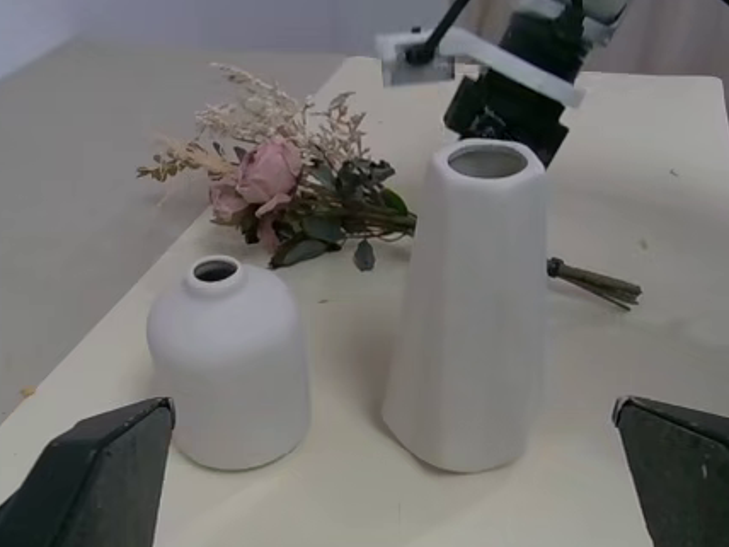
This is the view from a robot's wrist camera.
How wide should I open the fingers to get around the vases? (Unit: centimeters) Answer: 5.8
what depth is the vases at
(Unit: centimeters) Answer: 26.3
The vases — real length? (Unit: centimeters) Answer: 14.4
